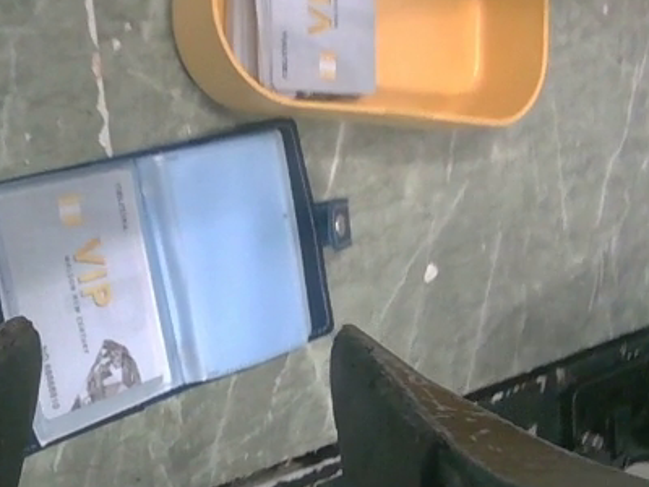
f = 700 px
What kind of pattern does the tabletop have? It has a marble-like pattern with pale streaks and veins.
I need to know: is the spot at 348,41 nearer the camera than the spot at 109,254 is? no
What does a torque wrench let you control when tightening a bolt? The amount of torque applied
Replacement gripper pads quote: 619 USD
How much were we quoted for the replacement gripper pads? 619 USD
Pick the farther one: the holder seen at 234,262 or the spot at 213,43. the holder seen at 234,262
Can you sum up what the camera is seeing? Dark gripper fingers are above an open blue card holder with a VIP card in its left sleeve, on a greenish marbled surface beside a yellow-orange container of more cards.
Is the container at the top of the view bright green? No, that container is yellow-orange.
